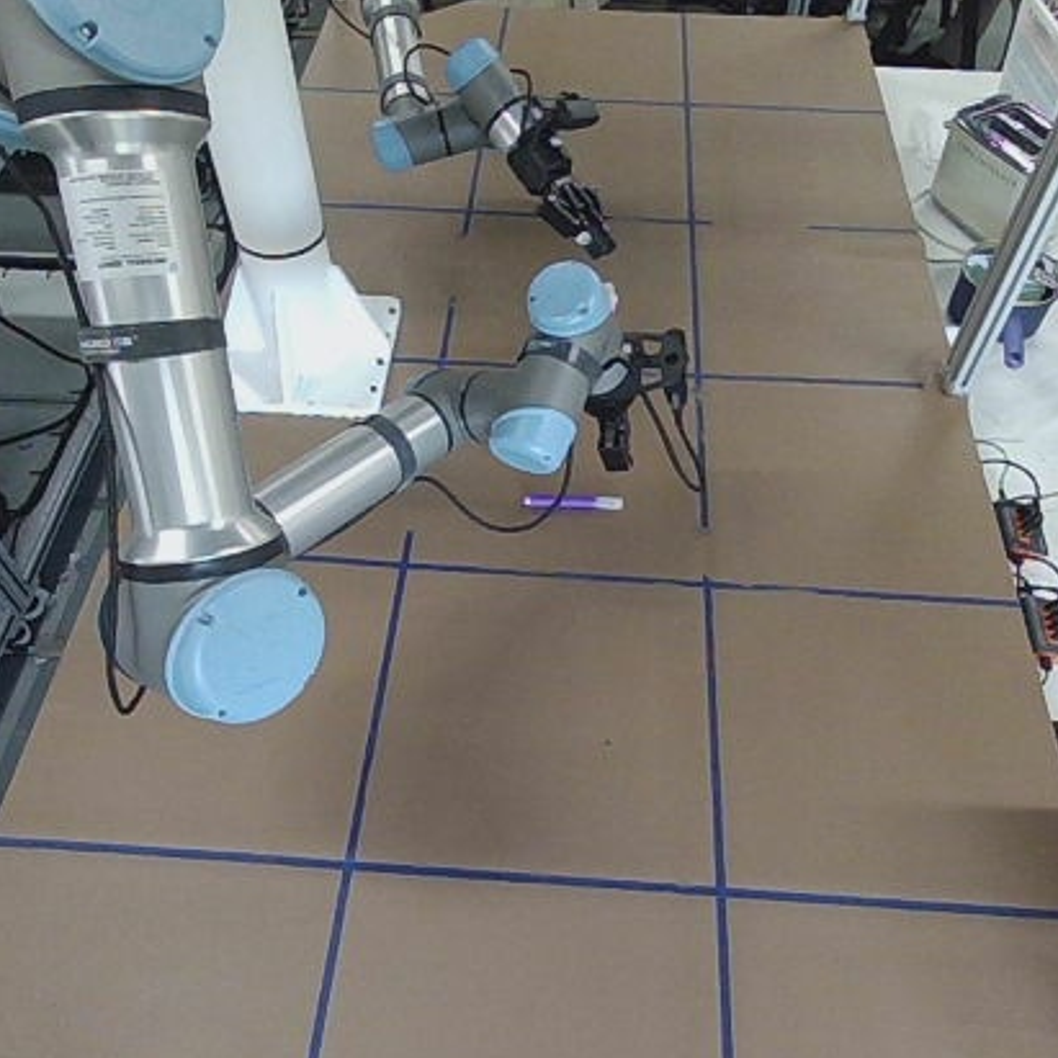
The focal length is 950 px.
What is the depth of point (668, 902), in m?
1.00
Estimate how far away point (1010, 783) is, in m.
1.08
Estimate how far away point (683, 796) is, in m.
1.07
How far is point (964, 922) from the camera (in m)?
0.99
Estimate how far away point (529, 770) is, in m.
1.09
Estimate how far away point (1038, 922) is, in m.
0.99
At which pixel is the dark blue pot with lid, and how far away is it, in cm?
(1030, 317), 164.2 cm
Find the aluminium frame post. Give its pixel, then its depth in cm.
(1041, 235), 120.6 cm
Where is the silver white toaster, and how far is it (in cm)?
(992, 148), 175.5 cm
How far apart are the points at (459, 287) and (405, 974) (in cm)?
109.6
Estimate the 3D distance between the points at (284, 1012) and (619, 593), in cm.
62.1
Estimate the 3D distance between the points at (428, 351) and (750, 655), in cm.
70.8
